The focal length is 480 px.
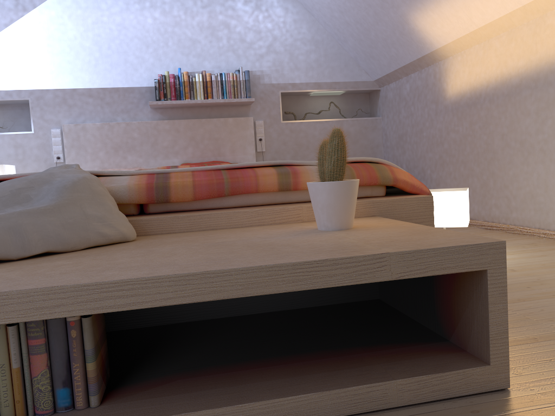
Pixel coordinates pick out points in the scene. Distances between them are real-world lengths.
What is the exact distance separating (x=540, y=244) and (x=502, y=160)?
71 cm

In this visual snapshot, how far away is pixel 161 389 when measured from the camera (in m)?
0.95

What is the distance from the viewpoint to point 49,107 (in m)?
4.15

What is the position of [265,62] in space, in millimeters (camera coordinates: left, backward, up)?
(114, -4506, 1369)

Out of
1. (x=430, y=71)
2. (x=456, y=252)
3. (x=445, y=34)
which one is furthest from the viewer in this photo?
(x=430, y=71)

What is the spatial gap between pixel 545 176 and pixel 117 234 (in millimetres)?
2417

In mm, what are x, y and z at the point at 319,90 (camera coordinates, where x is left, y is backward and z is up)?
(-404, -4627, 1135)

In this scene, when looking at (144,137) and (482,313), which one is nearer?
(482,313)

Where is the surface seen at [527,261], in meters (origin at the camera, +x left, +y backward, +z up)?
(-1.12, -2.16, -0.24)

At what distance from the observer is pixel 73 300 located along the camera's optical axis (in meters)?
0.80

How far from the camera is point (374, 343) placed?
1.12m

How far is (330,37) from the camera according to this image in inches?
182

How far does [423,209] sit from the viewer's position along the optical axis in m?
1.62

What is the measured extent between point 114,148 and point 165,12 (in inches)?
51.5

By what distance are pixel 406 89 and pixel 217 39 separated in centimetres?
177

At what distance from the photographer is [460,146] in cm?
349

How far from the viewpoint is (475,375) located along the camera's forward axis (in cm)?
96

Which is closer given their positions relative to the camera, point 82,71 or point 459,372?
point 459,372

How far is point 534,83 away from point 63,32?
3.68 m

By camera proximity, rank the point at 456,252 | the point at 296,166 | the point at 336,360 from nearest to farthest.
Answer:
the point at 456,252 → the point at 336,360 → the point at 296,166

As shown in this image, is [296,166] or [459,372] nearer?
[459,372]

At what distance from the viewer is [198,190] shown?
154cm

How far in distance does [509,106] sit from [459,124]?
0.54 metres
